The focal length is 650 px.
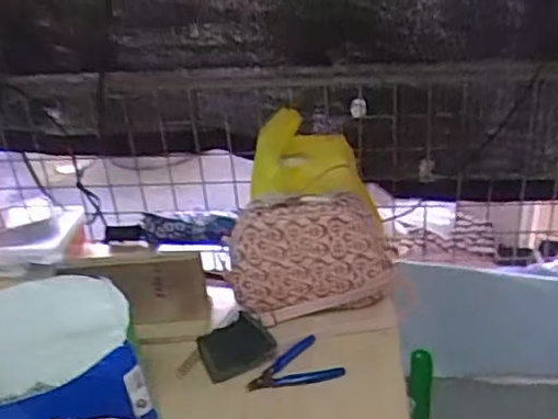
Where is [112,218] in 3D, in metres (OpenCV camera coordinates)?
(-0.321, 0.020, 1.282)

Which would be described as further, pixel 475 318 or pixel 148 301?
pixel 475 318

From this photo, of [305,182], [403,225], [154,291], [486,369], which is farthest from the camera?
[486,369]

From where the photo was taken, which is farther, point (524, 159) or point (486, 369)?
point (486, 369)

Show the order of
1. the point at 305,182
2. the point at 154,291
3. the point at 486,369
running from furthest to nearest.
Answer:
1. the point at 486,369
2. the point at 305,182
3. the point at 154,291

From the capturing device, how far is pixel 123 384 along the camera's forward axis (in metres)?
0.707

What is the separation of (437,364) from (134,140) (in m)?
0.766

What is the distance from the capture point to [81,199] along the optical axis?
1264 millimetres

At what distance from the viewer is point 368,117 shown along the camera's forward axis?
1.156 m

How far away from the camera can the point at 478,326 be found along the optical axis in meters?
1.328

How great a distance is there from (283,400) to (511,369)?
0.764 metres

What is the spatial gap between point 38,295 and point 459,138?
74.5 centimetres

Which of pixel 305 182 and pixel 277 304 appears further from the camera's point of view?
pixel 305 182

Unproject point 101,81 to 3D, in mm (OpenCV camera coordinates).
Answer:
(-298, -212, 1134)

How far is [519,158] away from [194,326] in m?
0.659

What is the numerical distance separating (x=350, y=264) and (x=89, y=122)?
1.833 ft

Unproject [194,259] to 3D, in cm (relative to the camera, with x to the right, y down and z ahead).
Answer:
(-12.0, 7.2, 93.5)

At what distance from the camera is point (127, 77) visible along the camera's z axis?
112.2 centimetres

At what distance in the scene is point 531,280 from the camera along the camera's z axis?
4.239 feet

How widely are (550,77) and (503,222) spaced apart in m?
0.281

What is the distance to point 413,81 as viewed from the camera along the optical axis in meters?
1.122

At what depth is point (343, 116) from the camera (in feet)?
3.909

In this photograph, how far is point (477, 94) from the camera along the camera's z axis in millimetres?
1115
